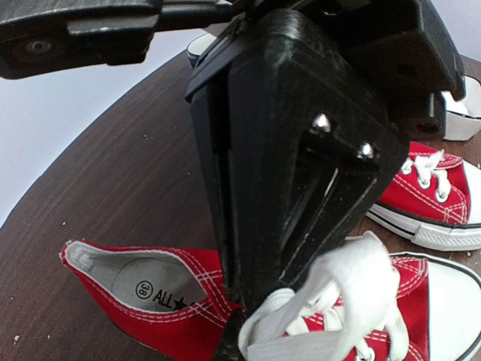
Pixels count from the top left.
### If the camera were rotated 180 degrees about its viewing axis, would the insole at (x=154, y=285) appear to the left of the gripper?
No.

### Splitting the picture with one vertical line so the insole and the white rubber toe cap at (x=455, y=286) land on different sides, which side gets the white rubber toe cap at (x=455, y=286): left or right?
Right.

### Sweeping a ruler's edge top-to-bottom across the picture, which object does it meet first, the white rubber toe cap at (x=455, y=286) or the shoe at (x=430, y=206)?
The shoe.

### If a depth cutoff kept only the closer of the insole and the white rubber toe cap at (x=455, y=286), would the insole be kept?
No.

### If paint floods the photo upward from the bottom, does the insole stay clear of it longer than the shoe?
No.

